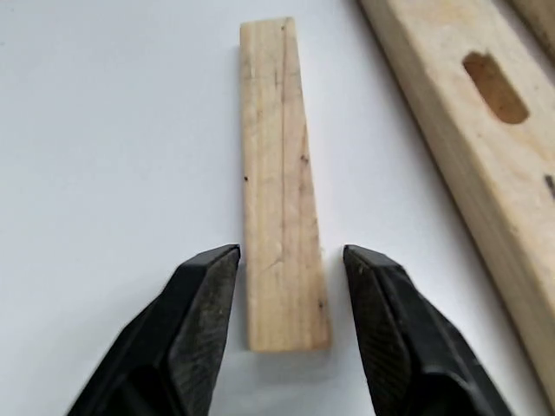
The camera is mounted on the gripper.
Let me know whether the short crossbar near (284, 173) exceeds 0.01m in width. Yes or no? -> Yes.
